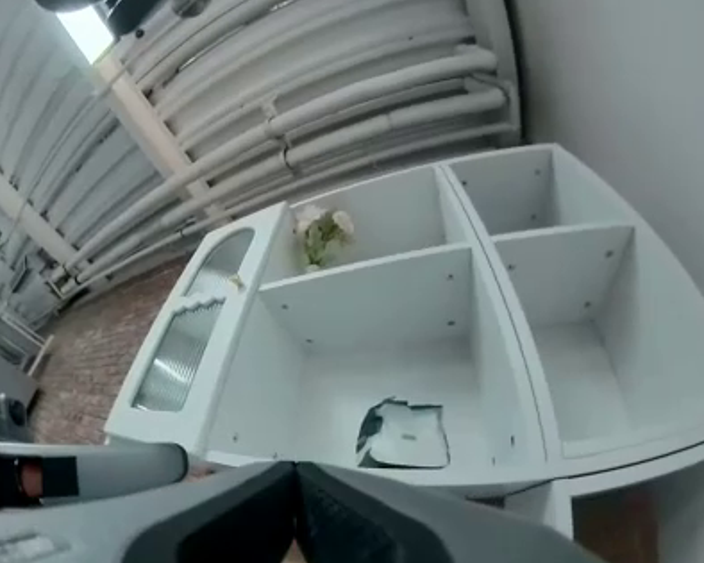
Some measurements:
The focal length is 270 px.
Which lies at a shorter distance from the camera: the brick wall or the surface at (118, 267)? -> The brick wall.
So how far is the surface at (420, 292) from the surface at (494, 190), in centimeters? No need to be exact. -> About 41 centimetres.
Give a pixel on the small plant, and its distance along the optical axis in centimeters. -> (322, 236), 67 centimetres
